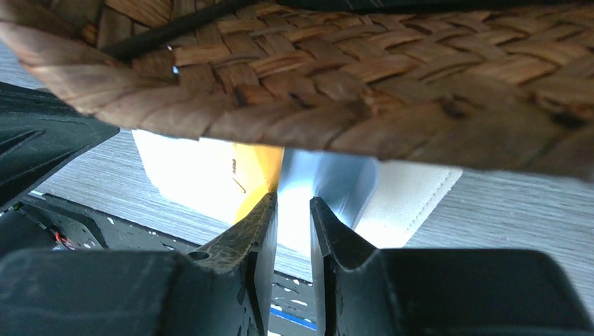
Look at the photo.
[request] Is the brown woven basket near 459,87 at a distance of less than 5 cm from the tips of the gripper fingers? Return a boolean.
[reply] False
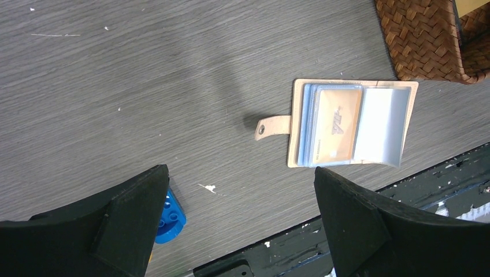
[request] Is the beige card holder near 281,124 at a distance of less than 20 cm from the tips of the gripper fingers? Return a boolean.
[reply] True
